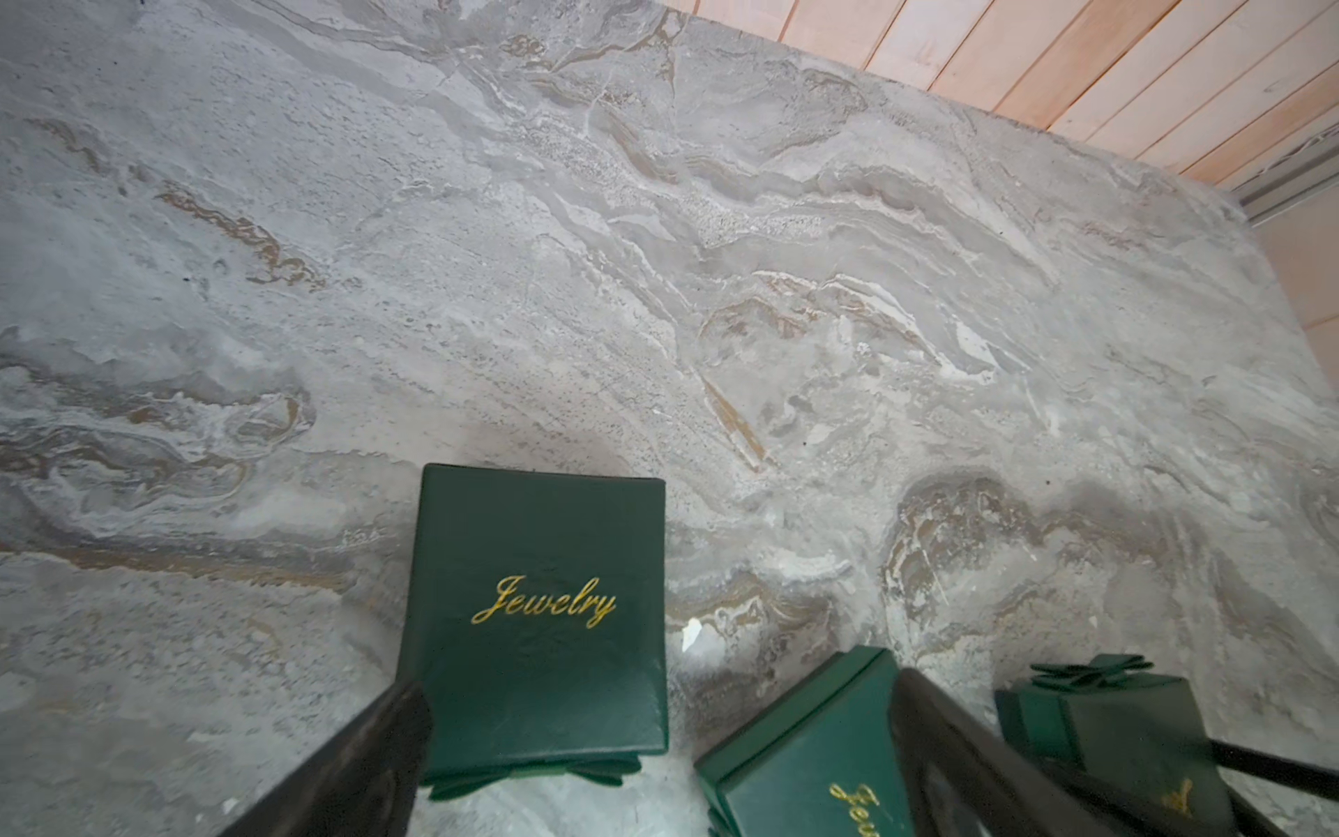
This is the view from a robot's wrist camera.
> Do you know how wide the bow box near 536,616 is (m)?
Approximately 0.080m.
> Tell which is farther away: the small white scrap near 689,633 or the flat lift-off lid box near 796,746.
I'd go with the small white scrap.
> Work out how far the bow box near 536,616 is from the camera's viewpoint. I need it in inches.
Looks like 5.9in.
